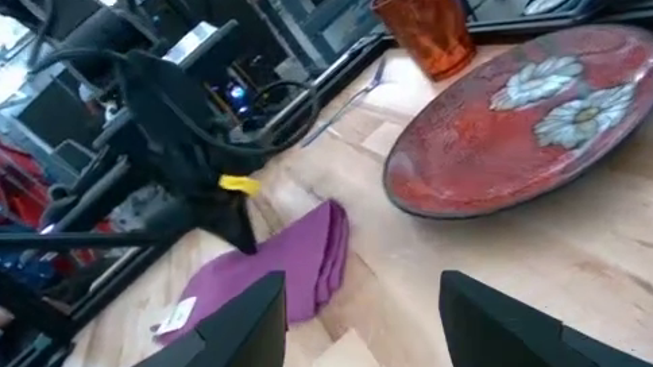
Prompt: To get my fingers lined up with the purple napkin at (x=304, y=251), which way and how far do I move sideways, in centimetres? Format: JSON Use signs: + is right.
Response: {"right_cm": -3}

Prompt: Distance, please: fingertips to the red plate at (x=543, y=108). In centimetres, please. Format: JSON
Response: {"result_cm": 30}

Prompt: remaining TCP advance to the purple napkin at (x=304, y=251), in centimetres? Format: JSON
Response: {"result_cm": 29}

